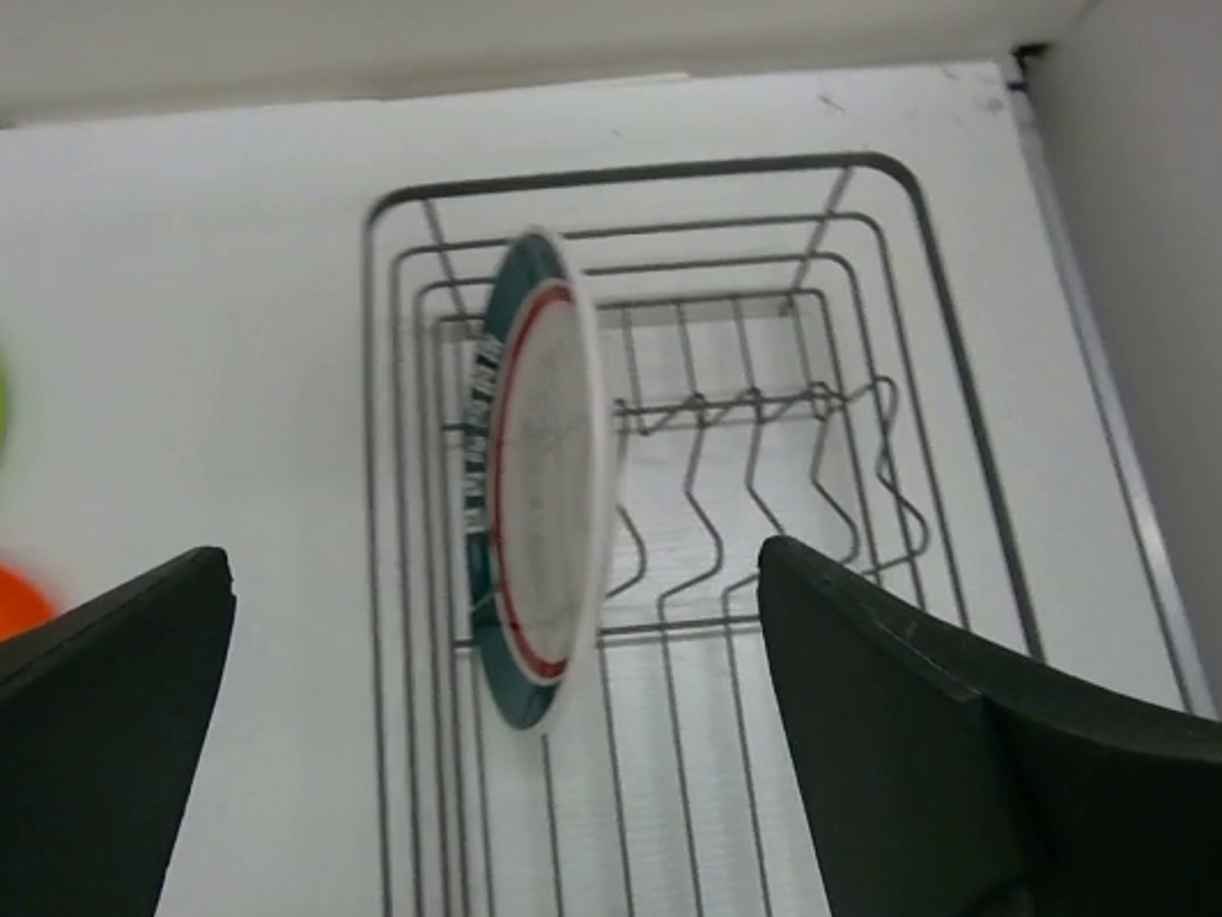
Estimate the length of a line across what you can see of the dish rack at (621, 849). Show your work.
Real span ≈ 32.0 cm
Edge pixels: (374, 587), (1019, 563)
Apparent span = √((1019 − 374)² + (587 − 563)²) = 645 px
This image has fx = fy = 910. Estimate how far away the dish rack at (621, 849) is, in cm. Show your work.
Depth = focal length × real span ÷ apparent span = 910 × 32.0 ÷ 645 = 45.1 cm
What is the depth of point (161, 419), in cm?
48.9
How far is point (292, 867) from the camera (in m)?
0.418
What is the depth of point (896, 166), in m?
0.410
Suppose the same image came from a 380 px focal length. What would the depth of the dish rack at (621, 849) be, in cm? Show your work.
Depth = focal length × real span ÷ apparent span = 380 × 32.0 ÷ 645 = 18.9 cm
